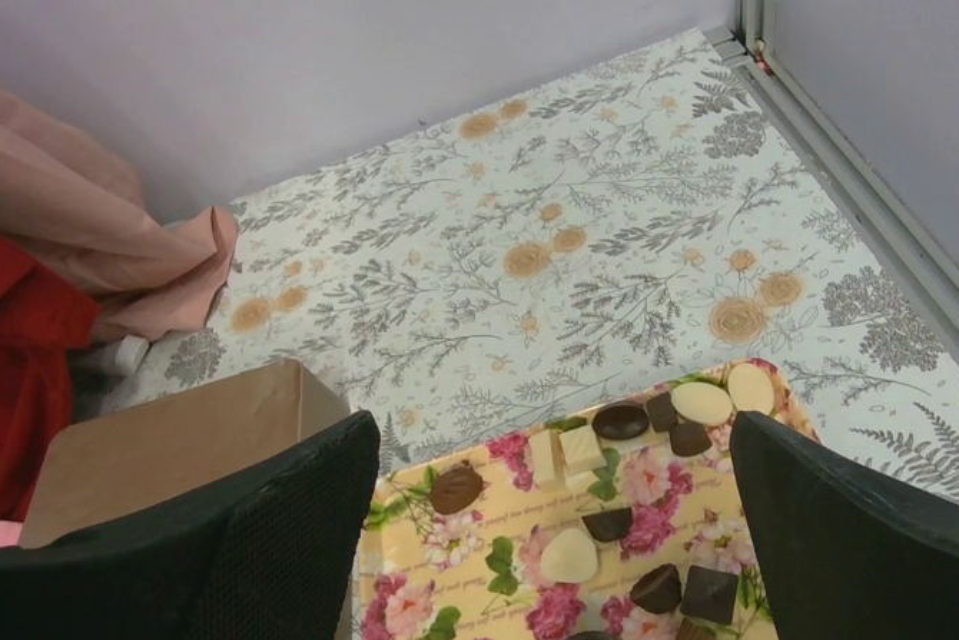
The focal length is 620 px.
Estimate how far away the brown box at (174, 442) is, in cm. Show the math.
True size ≈ 20.7 cm
Edge pixels: (33, 494), (325, 387)
Apparent size = √((325 - 33)² + (494 - 387)²) = 311 px
Distance = focal length · true size / apparent size = 620 · 20.7 / 311 = 41.3 cm
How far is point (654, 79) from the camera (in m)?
0.613
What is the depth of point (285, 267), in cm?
59.0
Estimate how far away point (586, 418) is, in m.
0.415
